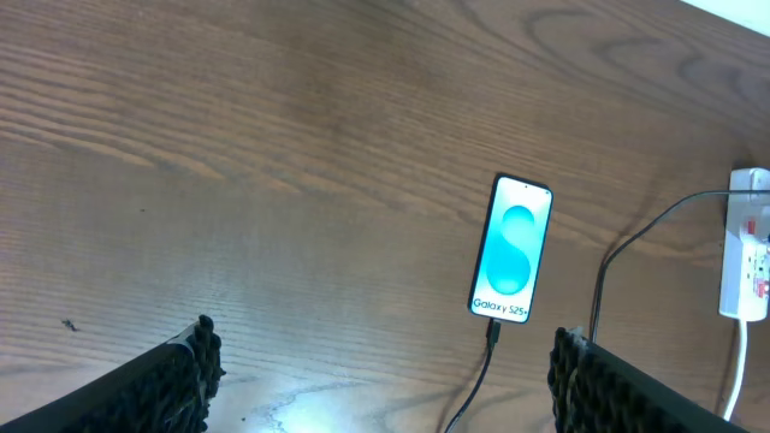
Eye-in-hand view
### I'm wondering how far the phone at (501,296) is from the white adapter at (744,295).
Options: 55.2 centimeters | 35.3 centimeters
35.3 centimeters

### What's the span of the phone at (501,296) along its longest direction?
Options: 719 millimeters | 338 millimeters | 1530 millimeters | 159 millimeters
159 millimeters

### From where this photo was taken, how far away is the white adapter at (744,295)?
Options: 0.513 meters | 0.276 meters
0.513 meters

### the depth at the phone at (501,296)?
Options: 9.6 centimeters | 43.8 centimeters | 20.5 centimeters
43.8 centimeters

